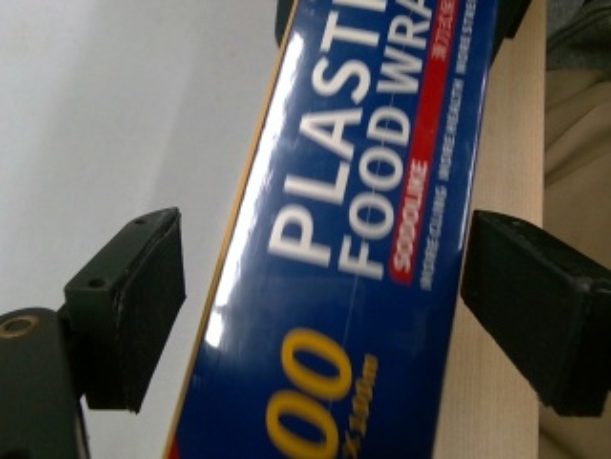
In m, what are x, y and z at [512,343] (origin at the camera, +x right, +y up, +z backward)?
(0.041, -0.023, -0.085)

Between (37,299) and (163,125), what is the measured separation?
9.9 centimetres

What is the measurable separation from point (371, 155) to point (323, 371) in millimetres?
46

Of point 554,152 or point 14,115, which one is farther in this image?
point 554,152

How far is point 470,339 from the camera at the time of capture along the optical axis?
199 millimetres

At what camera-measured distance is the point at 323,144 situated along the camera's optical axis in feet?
0.274

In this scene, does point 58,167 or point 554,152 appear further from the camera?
point 554,152

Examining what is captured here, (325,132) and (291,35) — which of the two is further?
(291,35)

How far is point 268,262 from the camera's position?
0.302 ft

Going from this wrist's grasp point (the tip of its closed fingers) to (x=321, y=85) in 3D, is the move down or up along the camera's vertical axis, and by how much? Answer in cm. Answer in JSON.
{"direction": "up", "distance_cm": 3.5}

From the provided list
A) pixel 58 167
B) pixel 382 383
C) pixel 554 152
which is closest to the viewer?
pixel 382 383

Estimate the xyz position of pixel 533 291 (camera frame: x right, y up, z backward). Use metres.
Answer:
(0.042, -0.012, -0.079)

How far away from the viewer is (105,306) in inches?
2.59

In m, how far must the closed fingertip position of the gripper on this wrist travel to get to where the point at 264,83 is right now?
0.127

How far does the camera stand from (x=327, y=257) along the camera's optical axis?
9.3cm

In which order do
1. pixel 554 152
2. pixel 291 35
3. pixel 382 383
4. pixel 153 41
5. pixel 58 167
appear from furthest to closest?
pixel 554 152 → pixel 153 41 → pixel 58 167 → pixel 291 35 → pixel 382 383

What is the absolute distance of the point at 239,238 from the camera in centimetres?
9.3

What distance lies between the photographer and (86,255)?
0.183 metres

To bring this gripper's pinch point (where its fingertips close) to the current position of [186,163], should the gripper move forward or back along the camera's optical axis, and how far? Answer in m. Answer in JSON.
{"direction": "forward", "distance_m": 0.085}

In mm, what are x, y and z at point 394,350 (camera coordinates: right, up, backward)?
(16, -22, -76)

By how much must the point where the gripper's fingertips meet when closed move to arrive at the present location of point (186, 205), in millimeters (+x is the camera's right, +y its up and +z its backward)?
(-60, 13, -80)

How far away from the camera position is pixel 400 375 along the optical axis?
0.247ft

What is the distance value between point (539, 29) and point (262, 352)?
26.2 centimetres

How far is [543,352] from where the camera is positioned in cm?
7.7

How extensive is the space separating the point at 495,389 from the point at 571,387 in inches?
5.37

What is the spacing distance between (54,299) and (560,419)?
0.780 ft

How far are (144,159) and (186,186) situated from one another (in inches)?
1.00
